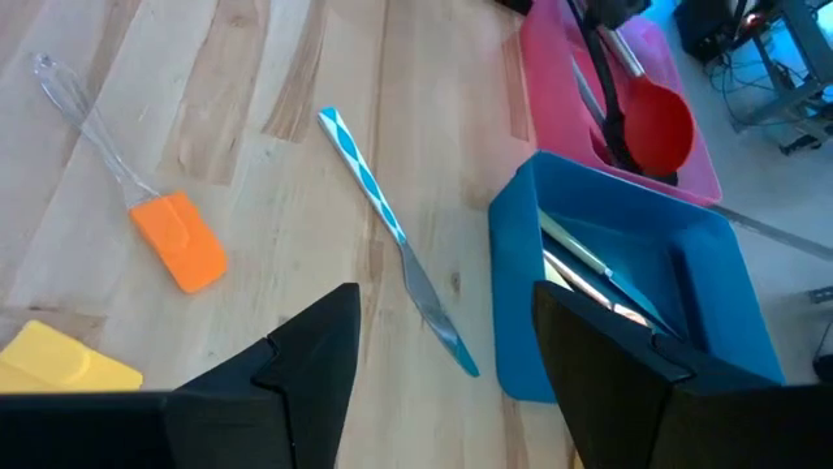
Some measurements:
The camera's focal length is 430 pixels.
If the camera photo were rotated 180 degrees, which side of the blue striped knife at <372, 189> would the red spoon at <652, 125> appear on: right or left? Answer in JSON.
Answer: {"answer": "left"}
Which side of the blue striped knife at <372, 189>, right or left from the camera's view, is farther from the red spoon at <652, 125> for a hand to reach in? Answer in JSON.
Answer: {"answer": "left"}
